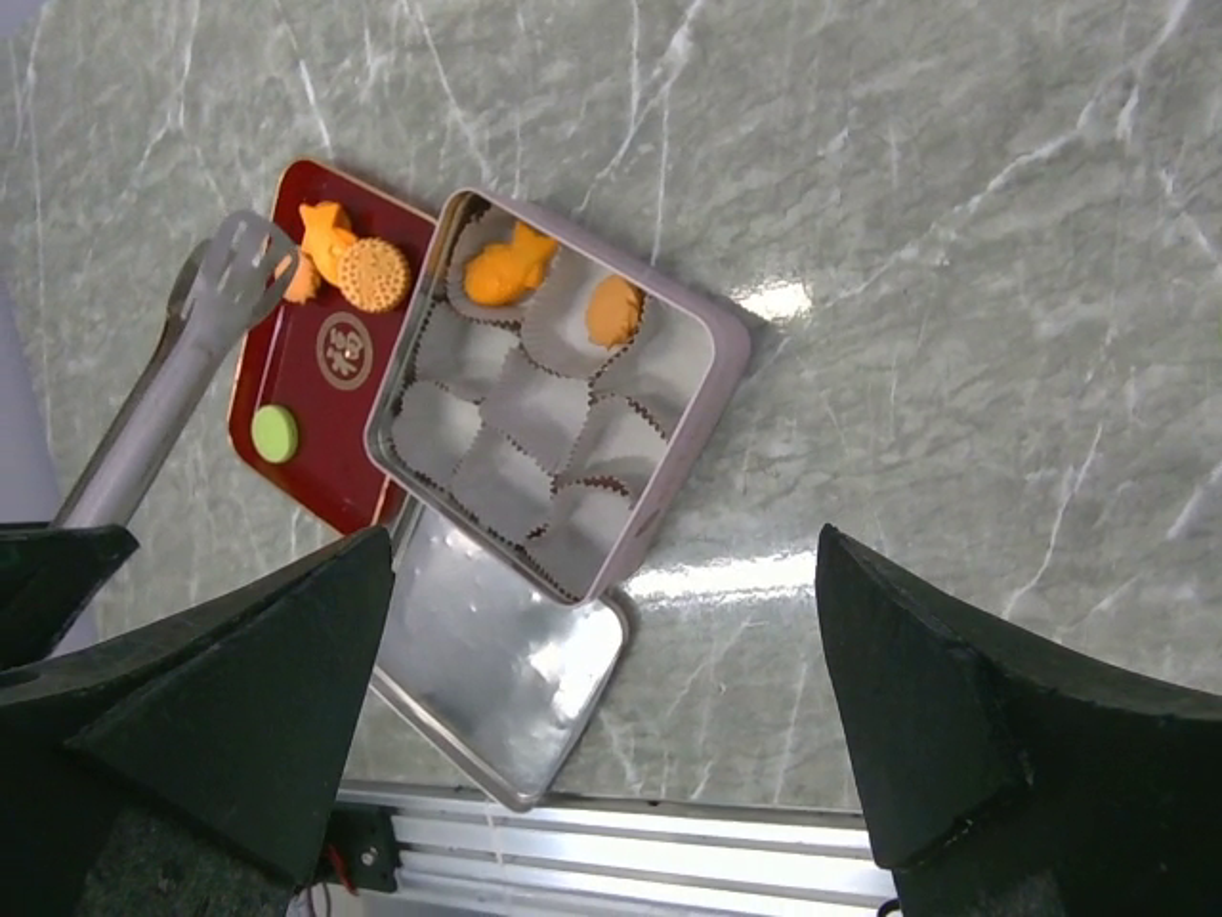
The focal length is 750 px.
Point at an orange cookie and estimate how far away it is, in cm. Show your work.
Location: (375, 276)
Endpoints: (357, 308), (389, 245)
Span in pixels = sqrt((389 - 357)**2 + (308 - 245)**2) = 71 px
Real span ~ 4.7 cm
Distance from the camera = focal length * real span / span in pixels = 750 * 4.7 / 71 = 49.6 cm
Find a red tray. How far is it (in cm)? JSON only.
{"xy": [294, 367], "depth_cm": 56.9}
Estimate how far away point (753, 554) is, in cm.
42.5
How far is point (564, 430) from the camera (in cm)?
44.6
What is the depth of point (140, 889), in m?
0.08
